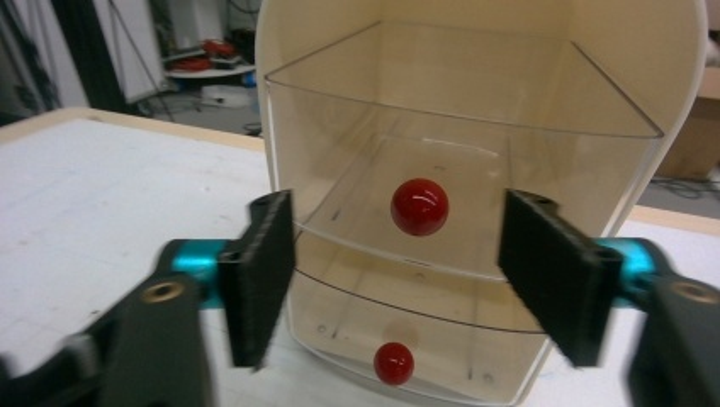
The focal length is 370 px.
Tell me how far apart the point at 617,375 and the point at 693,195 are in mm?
1945

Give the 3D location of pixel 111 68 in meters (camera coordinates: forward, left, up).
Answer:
(1.113, 0.754, 0.409)

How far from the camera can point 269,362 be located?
0.693 feet

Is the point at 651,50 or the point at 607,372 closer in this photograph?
the point at 651,50

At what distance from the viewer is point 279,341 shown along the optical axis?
22.3 cm

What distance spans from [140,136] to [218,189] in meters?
0.18

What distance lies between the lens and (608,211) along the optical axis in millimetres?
95

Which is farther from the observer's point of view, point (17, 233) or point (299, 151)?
point (17, 233)

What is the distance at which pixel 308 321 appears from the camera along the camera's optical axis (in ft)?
0.66

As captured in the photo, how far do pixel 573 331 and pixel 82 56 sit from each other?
1.38 metres

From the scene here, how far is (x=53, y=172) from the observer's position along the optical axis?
1.245 ft

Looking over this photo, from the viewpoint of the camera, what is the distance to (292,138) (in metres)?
0.15

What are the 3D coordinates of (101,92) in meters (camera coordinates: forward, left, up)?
(1.123, 0.792, 0.340)

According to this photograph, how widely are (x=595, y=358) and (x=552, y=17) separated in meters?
0.20

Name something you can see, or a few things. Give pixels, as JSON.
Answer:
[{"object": "drawer box", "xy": [476, 170]}]

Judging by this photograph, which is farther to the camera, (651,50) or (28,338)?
(28,338)

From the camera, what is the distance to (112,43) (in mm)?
1117

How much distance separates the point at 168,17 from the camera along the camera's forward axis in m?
2.35
